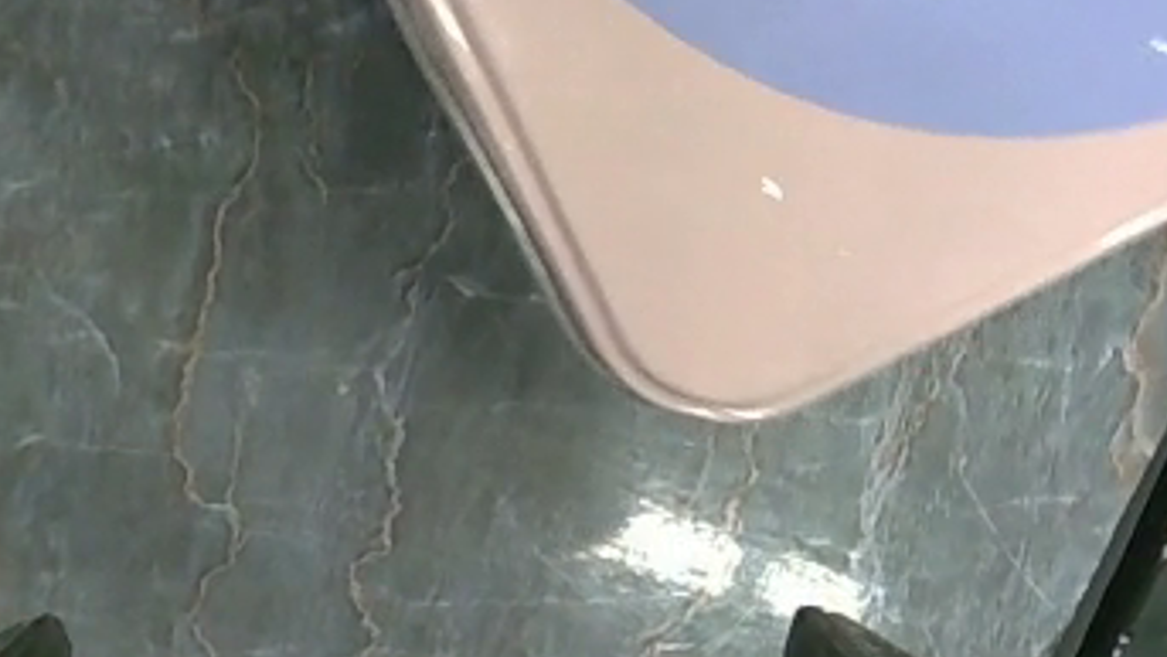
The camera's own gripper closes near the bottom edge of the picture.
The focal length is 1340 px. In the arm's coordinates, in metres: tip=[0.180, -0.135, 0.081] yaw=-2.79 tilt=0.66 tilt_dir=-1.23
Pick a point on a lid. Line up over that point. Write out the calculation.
Lid: at (842, 8)
Going straight down, the gripper lands at: (427, 496)
Offset right in the image ≈ 0.034 m
Offset up in the image ≈ 0.064 m
Image right, in the arm's axes = (cos(yaw), sin(yaw)) = (cos(-2.79), sin(-2.79)) = (-0.939, -0.344)
Image up, in the arm's axes = (-sin(yaw), cos(yaw)) = (0.344, -0.939)
Move = offset right × image right + offset up × image up = 0.034 × (-0.939, -0.344) + 0.064 × (0.344, -0.939) = (-0.010, -0.072) m
Target = tip + move = (0.180, -0.135) + (-0.010, -0.072) = (0.170, -0.207) m
Distance to move = √((-0.010)² + (-0.072)²) = 0.073 m
Already lined up (within 0.02 m)? 0.073 ≥ 0.02, so no
